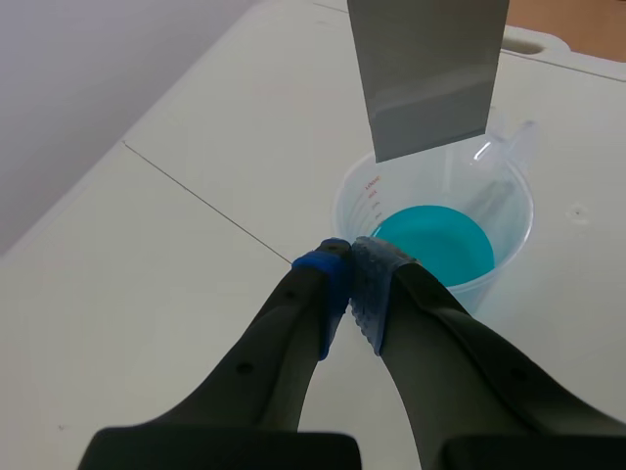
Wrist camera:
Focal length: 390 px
Looking at this photo, what's the depth of pixel (138, 214)? Roughly is fine.
Answer: Maybe 0.37 m.
Looking at this photo, would you say pixel (363, 355) is nearer to the camera than pixel (201, 400)? True or false?
Answer: false
Please estimate how far pixel (130, 33) lies from pixel (358, 307). Roughly is fine.
Answer: About 0.56 m.
Can you estimate how far pixel (28, 155) is from pixel (146, 58)? Roughly is fine.
Answer: Best guess: 0.20 m.
Give the depth of pixel (28, 155) relative to the camera. Roughly is fine.
Answer: About 0.48 m from the camera.
